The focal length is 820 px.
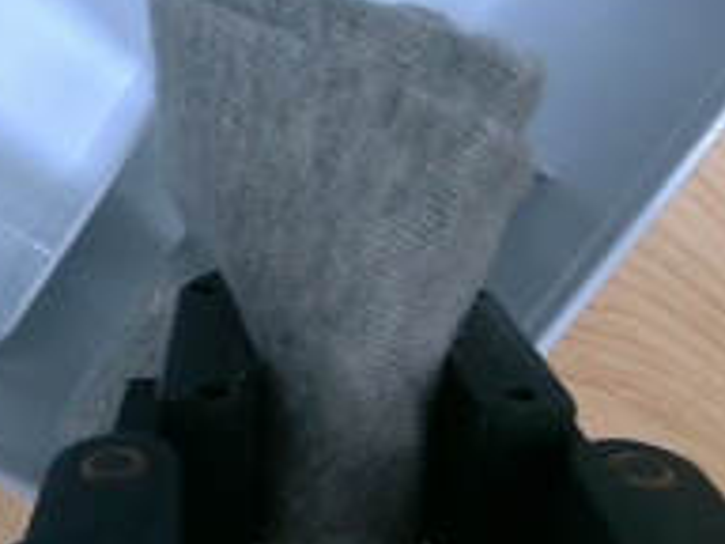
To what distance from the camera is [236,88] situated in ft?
0.25

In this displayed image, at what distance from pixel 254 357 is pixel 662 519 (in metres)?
0.04

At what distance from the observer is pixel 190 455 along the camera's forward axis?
0.07 m

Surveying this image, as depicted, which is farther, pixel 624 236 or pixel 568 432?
pixel 624 236

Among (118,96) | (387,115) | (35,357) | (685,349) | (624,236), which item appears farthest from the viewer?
(685,349)

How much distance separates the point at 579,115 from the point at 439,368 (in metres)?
0.07

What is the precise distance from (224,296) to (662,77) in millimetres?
80

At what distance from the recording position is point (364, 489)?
87mm

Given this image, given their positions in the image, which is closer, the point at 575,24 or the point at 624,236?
the point at 624,236

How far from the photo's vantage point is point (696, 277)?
22.4 cm

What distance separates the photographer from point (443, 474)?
0.286ft

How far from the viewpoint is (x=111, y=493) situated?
64 mm

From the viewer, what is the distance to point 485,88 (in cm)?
7.7

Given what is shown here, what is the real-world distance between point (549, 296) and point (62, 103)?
0.10 metres

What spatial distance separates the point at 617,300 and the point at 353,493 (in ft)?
0.49

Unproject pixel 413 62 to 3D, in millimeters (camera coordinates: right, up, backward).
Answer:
(4, 19, -76)

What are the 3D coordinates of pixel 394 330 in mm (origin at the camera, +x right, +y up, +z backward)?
(3, -6, -83)

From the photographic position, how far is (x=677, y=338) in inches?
8.99

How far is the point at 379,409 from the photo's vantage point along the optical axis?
0.09 metres

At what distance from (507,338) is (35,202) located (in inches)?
4.56

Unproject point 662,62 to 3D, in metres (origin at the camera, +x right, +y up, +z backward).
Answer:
(0.046, 0.033, -0.136)

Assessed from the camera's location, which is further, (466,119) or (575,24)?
(575,24)

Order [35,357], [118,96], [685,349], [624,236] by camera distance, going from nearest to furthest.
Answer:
1. [624,236]
2. [35,357]
3. [118,96]
4. [685,349]
